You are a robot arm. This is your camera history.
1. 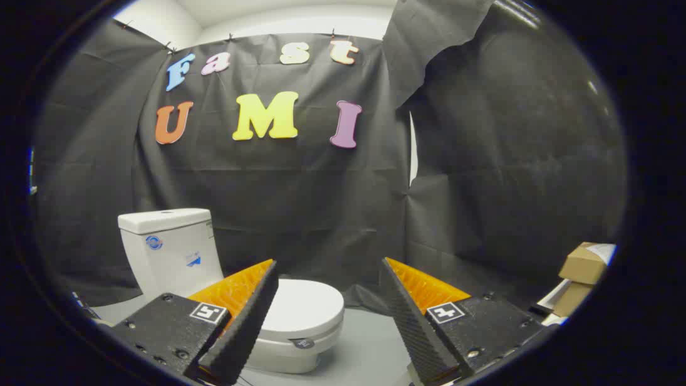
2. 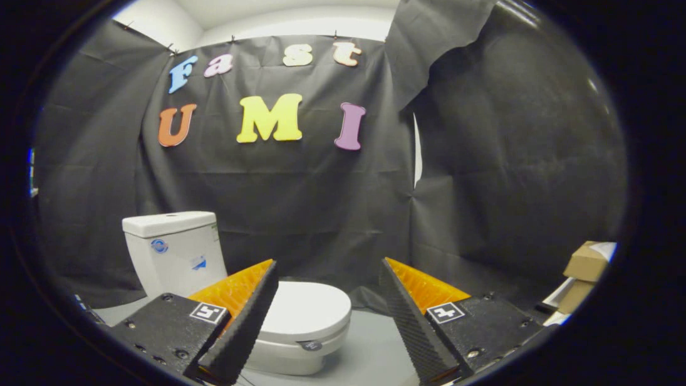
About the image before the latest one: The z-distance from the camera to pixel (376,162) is 1.09 m.
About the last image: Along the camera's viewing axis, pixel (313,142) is 1.06 m out.
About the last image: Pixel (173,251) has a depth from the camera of 0.39 m.
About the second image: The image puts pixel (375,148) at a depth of 1.09 m.
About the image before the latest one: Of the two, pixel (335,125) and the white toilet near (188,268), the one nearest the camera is the white toilet near (188,268).
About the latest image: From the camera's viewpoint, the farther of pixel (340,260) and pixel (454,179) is pixel (340,260).
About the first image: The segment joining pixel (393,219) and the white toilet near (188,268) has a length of 0.98 m.
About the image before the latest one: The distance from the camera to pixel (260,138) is 1.01 m.
